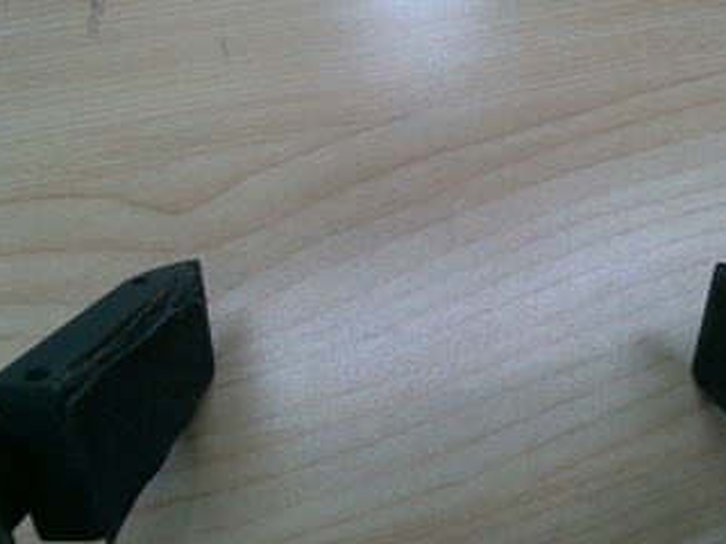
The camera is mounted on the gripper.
Depth reading at the surface at 44,214? In centimeters, please. A rough figure will do. Just the number.
Answer: 12
What's the range from the camera to the surface at 228,69? In centimeters, please. A rough figure will do. Just the number.
Answer: 13
Is the surface at 300,64 or is the surface at 420,411 the farther one from the camera?
Answer: surface at 300,64
Compare the surface at 688,146 with the surface at 556,393: which one is closer to the camera?
Answer: surface at 556,393
does the camera sit more than 20 cm from the surface at 416,266
(Y/N)
Answer: N
